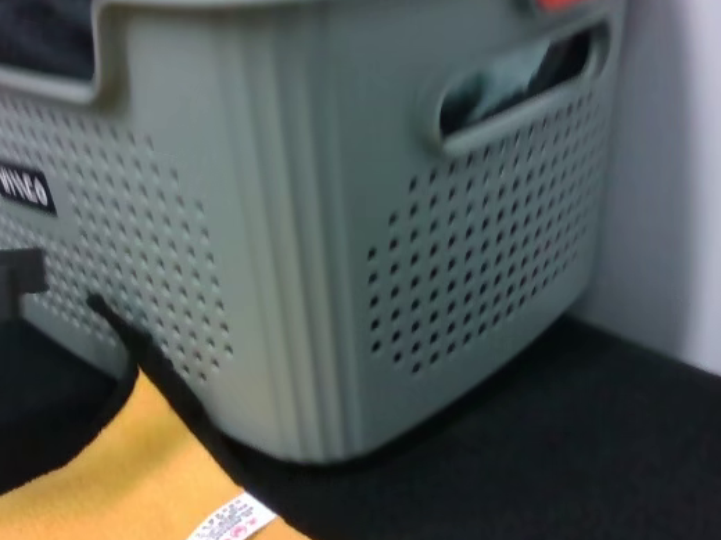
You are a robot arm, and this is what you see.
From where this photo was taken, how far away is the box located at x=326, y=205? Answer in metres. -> 0.283
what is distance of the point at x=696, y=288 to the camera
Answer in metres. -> 0.418
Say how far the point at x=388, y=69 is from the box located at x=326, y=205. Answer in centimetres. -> 4.9
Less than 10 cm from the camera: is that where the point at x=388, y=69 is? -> nope
